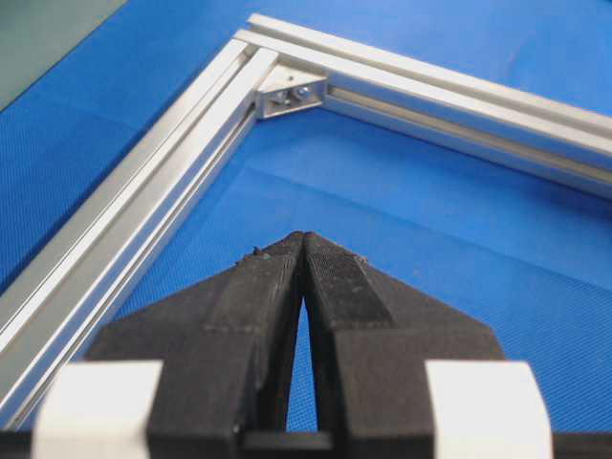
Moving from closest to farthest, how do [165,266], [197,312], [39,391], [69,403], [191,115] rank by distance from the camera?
[69,403] → [197,312] → [39,391] → [165,266] → [191,115]

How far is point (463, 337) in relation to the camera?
2.84 inches

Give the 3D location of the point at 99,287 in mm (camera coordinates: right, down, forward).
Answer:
(-73, 23, 226)

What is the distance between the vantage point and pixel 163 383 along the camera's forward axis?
0.065 metres

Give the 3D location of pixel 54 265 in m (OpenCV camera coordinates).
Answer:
(-0.090, 0.015, 0.227)

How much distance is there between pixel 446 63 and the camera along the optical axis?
35.9cm

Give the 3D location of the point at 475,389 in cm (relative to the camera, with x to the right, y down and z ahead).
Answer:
(1.9, 1.7, 6.4)

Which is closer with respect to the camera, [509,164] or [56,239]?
[56,239]

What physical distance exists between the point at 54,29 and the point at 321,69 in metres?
0.170

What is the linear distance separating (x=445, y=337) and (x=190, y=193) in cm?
20.9

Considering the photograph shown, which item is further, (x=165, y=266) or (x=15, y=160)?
(x=15, y=160)

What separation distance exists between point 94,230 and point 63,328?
0.142 feet

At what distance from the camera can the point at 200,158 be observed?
27.1cm

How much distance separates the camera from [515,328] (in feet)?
0.785

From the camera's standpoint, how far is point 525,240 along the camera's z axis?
0.270 m

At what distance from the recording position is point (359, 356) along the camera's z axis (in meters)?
0.069

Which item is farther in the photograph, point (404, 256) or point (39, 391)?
point (404, 256)

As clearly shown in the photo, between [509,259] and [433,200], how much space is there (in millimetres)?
44

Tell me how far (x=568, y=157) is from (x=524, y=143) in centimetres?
2.1

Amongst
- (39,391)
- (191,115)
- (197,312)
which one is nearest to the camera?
(197,312)

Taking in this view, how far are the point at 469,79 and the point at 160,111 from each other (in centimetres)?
15.7

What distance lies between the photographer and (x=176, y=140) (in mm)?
275

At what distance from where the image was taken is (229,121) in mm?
287
